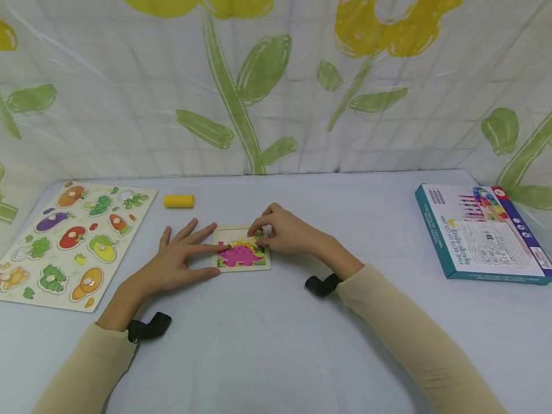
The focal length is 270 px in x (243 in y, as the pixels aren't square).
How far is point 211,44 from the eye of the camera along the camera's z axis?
391mm

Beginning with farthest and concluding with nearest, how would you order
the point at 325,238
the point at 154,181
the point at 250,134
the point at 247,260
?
1. the point at 154,181
2. the point at 250,134
3. the point at 247,260
4. the point at 325,238

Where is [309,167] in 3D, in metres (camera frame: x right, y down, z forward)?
(0.078, -0.102, 0.643)

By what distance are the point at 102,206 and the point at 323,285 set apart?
1.602 ft

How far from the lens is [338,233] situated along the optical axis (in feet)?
1.98

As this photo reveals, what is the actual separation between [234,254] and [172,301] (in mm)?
138

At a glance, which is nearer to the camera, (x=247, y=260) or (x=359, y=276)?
(x=359, y=276)

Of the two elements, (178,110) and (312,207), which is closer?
(178,110)

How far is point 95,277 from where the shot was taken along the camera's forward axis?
464 millimetres

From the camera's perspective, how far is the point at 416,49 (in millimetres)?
422

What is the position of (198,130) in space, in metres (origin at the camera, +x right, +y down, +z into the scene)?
(-0.148, -0.161, 0.509)

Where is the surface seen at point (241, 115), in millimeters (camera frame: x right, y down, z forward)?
(-66, -195, 519)

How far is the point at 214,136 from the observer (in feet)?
1.71

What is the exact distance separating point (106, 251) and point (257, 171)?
1.196 ft

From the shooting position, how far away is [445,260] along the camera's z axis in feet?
1.66

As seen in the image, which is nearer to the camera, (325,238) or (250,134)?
(325,238)

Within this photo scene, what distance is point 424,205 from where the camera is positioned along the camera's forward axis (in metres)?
0.59

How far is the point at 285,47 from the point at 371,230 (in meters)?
0.42

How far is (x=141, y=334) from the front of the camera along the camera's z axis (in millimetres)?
391

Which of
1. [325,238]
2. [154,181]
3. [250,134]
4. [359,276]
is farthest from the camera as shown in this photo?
[154,181]

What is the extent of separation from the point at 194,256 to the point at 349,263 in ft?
0.90

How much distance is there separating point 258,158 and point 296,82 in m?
0.21

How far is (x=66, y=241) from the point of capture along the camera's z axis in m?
0.50
